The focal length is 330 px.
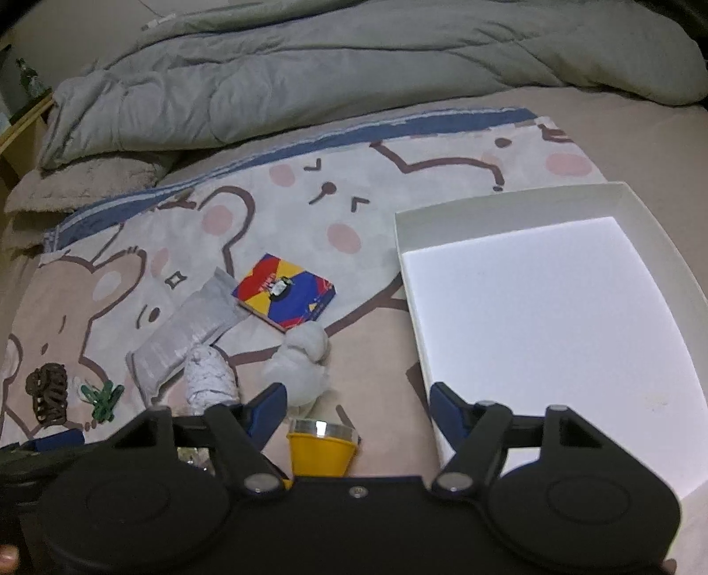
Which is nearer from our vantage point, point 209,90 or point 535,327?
point 535,327

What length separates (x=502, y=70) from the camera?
0.48 metres

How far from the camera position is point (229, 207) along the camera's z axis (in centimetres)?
38.6

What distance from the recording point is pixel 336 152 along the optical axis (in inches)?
15.57

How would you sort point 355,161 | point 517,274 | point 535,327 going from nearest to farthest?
point 535,327 → point 517,274 → point 355,161

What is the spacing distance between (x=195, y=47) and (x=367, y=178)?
22.58 inches

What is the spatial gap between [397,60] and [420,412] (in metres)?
0.57

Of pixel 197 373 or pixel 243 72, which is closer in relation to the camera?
pixel 197 373

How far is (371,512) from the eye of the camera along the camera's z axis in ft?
0.16

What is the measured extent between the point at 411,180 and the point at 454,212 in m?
0.11

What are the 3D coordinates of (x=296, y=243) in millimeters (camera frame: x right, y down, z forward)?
(-71, -67, 352)

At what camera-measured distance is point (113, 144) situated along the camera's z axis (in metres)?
0.43

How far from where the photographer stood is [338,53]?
0.47 meters

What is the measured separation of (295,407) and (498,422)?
0.19m

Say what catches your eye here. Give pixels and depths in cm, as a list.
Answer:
- white tray [544, 310]: 25.7 cm
- crumpled grey duvet [354, 67]: 47.3 cm

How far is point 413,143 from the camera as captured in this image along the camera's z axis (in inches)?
15.34

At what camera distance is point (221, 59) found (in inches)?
19.62

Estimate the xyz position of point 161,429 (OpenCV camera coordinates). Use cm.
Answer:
(-5.1, 3.2, 6.8)
